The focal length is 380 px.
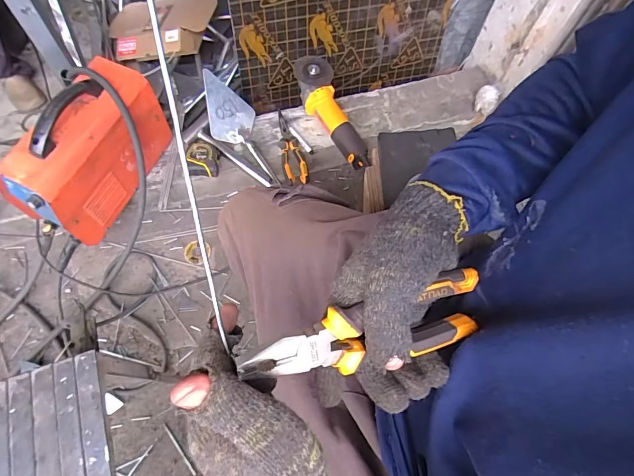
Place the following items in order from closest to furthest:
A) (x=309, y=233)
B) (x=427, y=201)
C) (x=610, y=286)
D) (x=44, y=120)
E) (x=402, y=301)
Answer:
(x=610, y=286) → (x=402, y=301) → (x=427, y=201) → (x=309, y=233) → (x=44, y=120)

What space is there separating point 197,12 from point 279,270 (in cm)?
117.8

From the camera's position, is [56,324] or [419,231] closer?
[419,231]

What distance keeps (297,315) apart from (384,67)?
827mm

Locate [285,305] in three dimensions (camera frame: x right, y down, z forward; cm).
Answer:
(-4.4, 9.0, 50.6)

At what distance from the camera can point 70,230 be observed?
0.695m

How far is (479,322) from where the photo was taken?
327mm

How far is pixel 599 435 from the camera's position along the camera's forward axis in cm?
19.9

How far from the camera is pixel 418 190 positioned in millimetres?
302

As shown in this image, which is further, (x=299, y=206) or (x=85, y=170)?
(x=85, y=170)

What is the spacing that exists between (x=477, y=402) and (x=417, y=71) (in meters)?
1.016

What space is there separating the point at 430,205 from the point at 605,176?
101 mm

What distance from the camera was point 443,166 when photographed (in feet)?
1.063

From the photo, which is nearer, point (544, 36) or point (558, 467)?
point (558, 467)

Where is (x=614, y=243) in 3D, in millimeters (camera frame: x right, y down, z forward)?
(156, 3, 216)

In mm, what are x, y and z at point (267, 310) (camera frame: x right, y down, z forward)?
(-69, 97, 511)

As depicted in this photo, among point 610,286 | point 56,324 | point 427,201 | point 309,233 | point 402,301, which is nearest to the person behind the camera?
point 610,286

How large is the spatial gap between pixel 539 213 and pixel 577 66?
140 millimetres

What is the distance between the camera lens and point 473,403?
0.308 meters

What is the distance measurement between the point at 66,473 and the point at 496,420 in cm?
41.9

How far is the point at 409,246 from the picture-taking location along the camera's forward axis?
0.268 metres

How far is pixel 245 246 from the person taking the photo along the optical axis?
0.579 meters

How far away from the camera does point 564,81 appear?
0.341 metres
